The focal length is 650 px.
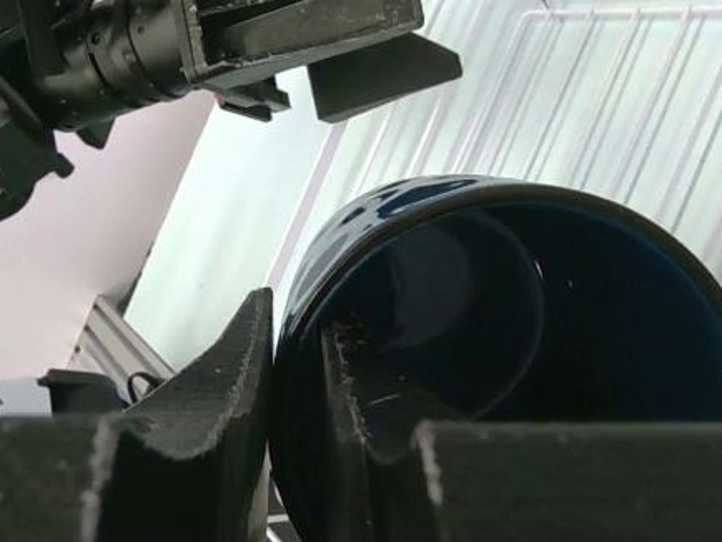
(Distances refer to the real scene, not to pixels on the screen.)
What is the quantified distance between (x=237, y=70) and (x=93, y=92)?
4.10 inches

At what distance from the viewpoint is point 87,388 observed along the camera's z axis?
501mm

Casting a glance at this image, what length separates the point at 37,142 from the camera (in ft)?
0.988

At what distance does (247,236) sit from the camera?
2.054 ft

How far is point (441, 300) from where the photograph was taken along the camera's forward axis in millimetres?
185

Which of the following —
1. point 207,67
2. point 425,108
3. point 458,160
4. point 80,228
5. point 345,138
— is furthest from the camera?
point 80,228

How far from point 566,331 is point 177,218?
2.053 ft

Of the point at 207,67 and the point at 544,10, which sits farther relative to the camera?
the point at 544,10

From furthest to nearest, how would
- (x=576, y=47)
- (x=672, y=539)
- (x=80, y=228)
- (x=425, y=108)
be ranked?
(x=80, y=228)
(x=425, y=108)
(x=576, y=47)
(x=672, y=539)

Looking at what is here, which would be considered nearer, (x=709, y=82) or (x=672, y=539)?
(x=672, y=539)

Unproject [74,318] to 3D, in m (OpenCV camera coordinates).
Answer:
(-0.360, 0.060, 0.791)

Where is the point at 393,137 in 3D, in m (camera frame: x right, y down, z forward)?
(0.025, -0.107, 0.520)

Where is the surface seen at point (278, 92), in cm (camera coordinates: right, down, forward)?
(-4.2, -9.0, 32.2)

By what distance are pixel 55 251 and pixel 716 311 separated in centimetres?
75.8

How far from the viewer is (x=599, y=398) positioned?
162mm

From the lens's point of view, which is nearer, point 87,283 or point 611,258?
point 611,258

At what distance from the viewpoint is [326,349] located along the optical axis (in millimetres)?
106

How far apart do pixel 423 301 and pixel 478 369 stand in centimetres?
2.4

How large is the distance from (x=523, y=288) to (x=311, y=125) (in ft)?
1.478

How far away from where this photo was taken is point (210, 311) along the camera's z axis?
63.4 centimetres

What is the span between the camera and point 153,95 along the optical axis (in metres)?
0.304

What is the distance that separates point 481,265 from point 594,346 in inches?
1.40

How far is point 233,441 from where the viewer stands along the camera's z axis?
0.070m
